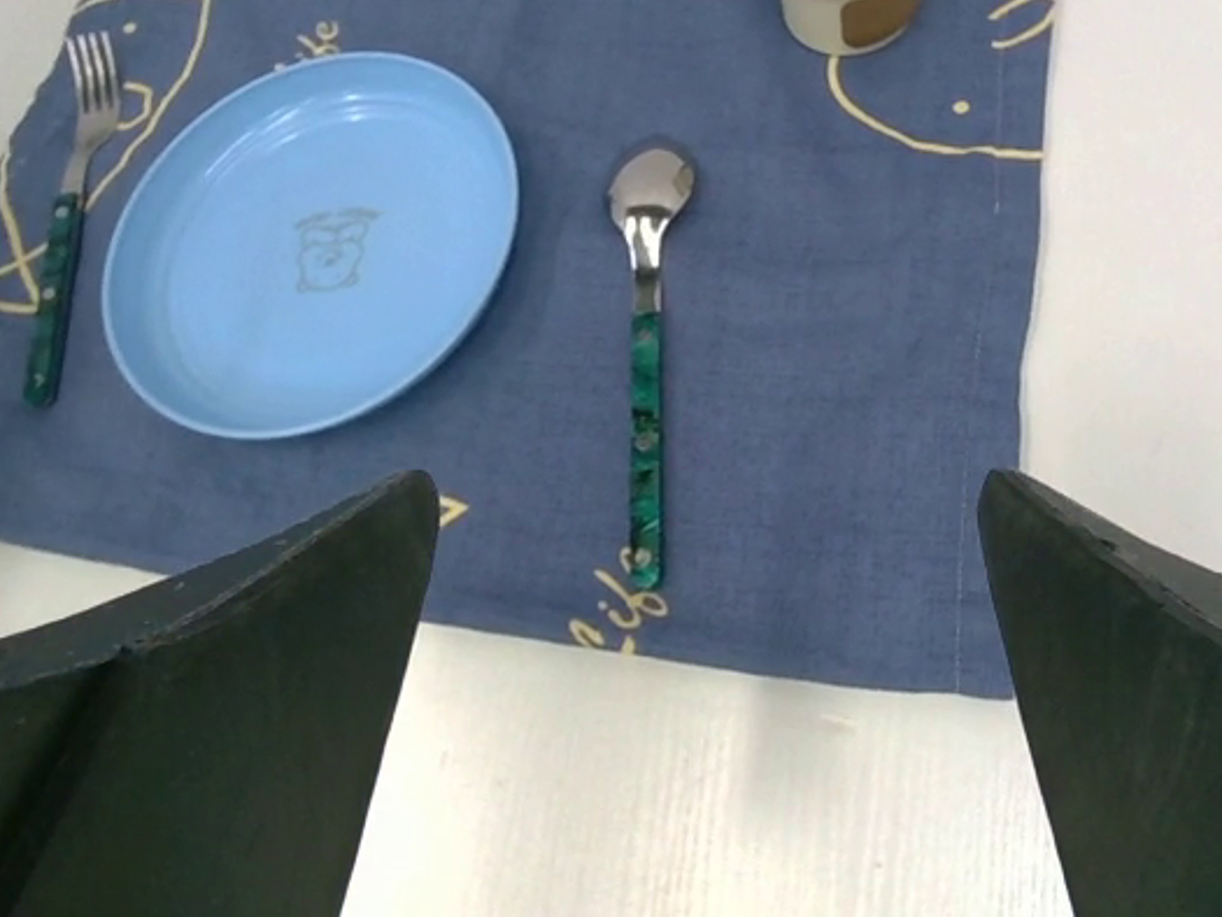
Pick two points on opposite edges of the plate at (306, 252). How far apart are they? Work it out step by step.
Real size ≈ 19.6 cm
Edge pixels: (111, 346), (508, 147)
Size in pixels = √((508 − 111)² + (346 − 147)²) = 444 px
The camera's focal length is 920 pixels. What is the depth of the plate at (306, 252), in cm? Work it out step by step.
Distance = focal length × real size / size in pixels = 920 × 19.6 / 444 = 40.6 cm
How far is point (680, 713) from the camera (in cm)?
33.2
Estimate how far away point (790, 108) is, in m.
0.425
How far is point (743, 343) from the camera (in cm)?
38.2
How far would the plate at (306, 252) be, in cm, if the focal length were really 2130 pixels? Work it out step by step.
Distance = focal length × real size / size in pixels = 2130 × 19.6 / 444 = 94.0 cm
